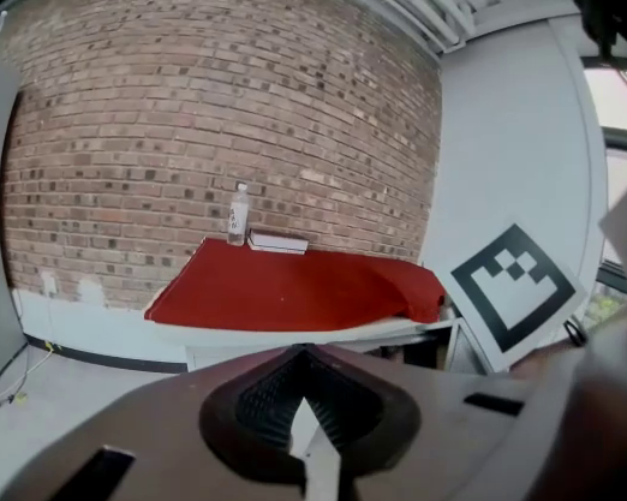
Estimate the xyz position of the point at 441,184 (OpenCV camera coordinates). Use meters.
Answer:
(0.965, -0.497, 1.196)

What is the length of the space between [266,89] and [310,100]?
8.29 inches

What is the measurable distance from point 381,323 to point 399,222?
1005 mm

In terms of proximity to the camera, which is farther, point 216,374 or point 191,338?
point 191,338

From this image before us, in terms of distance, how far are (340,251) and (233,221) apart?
589 millimetres

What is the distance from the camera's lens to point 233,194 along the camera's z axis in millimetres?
691

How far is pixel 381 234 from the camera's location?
1092 millimetres

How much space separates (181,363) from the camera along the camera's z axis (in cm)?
68.5

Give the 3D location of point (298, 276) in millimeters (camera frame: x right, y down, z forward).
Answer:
(-36, 64, 431)

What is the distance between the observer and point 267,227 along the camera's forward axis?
78.8 cm

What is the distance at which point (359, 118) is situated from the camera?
84.5 centimetres

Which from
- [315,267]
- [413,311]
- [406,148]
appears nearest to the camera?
[413,311]

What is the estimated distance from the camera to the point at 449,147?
1115 mm

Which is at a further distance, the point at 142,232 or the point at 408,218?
the point at 408,218

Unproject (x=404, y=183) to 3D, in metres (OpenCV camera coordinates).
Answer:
(0.583, -0.430, 1.081)

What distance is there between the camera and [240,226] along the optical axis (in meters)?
0.613

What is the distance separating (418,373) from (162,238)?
860 mm

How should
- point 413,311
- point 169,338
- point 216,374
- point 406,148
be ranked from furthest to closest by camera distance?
point 406,148 > point 413,311 > point 169,338 > point 216,374

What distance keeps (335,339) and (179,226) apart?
72.6cm

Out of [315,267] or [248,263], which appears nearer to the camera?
[248,263]

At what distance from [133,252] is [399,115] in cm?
159.7

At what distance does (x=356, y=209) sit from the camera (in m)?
0.968

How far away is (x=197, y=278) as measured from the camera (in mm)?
296
